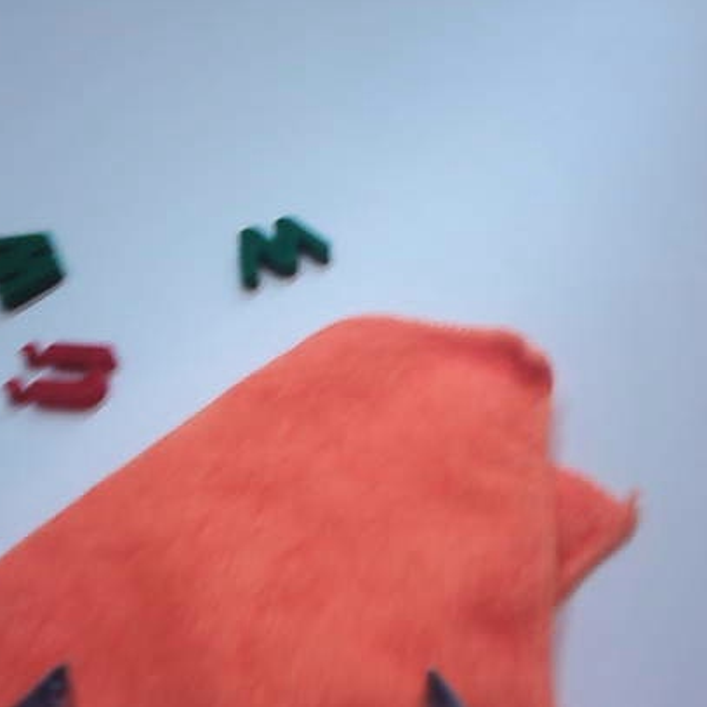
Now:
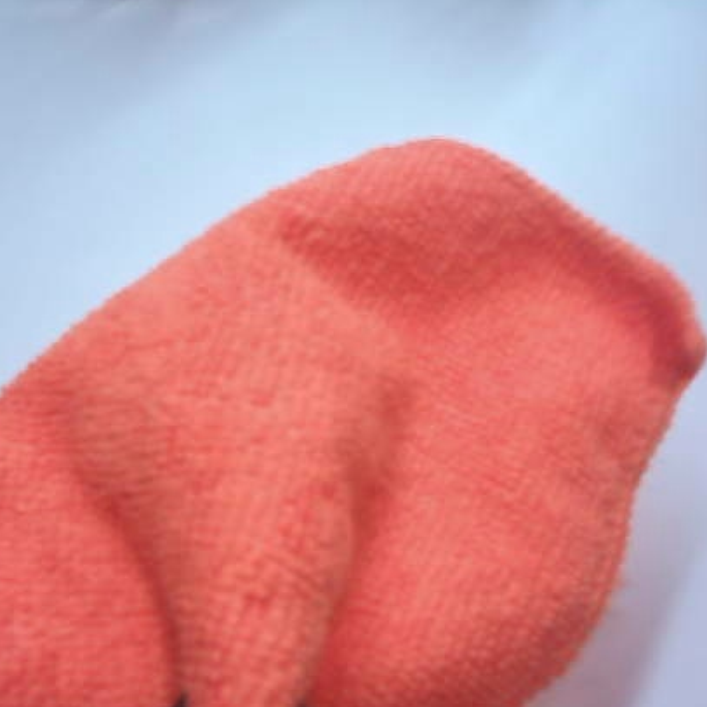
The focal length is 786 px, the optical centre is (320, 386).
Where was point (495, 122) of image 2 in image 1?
out of view
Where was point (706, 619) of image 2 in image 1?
[621, 95]
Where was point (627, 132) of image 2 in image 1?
out of view
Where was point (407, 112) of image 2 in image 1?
out of view
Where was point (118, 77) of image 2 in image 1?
out of view
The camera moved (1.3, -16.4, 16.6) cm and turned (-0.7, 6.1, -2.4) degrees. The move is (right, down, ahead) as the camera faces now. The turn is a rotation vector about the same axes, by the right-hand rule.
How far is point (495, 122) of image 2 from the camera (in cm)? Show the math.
Match in image 1: out of view, so can't triangulate
Estimated depth ≈ 27.4 cm
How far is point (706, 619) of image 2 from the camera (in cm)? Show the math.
Match in image 1: (621, 95)
Lens distortion: small
Corrected for the turn = (621, 95) rotated by (0.7, -6.1, 2.4) degrees = (541, 105)
Disparity in y = 105 - 619 = -514 px
Pixels from centre = 105 - 386 = -281 px
Depth = (focal length * move down - pixels from centre * move ahead) / disparity = (786 * (-16.4) - (-281) * 16.6) / (-514) = (-12890.4 - (-4664.6)) / (-514) = -8225.8 / (-514) = 16.0 cm
